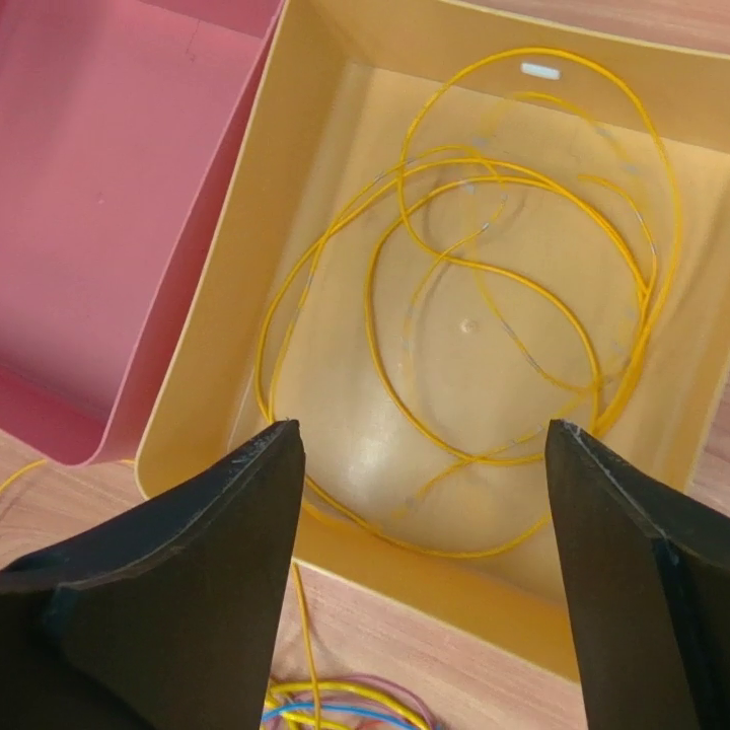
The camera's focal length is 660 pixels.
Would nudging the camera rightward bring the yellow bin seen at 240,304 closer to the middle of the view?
no
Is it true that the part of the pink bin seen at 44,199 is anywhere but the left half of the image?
no
